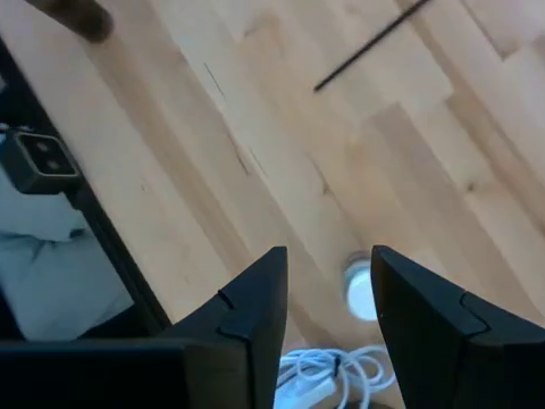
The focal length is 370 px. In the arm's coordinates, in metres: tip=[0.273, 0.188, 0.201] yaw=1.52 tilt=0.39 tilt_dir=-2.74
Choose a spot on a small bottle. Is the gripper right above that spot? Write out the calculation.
Small bottle: pixel (83, 24)
Going straight down, the gripper lands at: (359, 220)
Gap right in the image ~ -0.233 m
Gap up in the image ~ 0.168 m
Image right, in the arm's axes = (cos(yaw), sin(yaw)) = (cos(1.52), sin(1.52)) = (0.051, 0.999)
Image up, in the arm's axes = (-sin(yaw), cos(yaw)) = (-0.999, 0.051)
Move = gap right * image right + gap up * image up = -0.233 * (0.051, 0.999) + 0.168 * (-0.999, 0.051) = (-0.180, -0.224) m
Goal = tip + move = (0.273, 0.188) + (-0.180, -0.224) = (0.093, -0.036) m
Length of the move = sqrt((-0.180)**2 + (-0.224)**2) = 0.287 m
Lined up (within 0.02 m)? 0.287 >= 0.02, so no
